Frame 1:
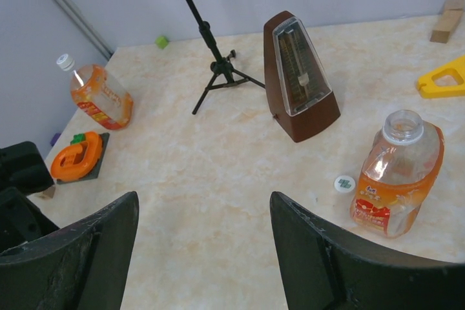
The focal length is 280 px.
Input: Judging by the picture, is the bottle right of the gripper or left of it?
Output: right
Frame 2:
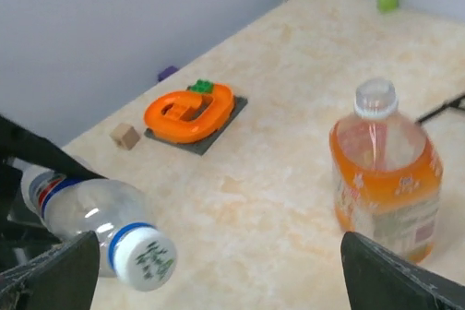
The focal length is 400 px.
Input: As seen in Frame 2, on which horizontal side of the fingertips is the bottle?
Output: right
